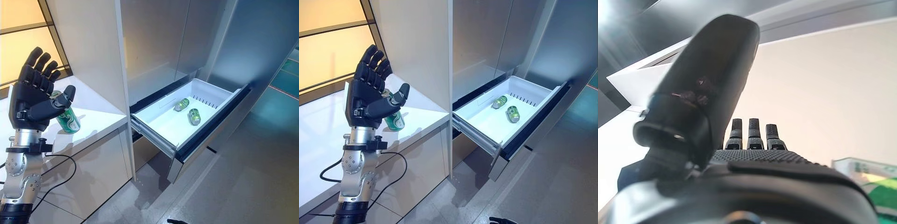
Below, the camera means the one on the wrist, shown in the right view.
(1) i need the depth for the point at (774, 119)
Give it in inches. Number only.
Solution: 17.1
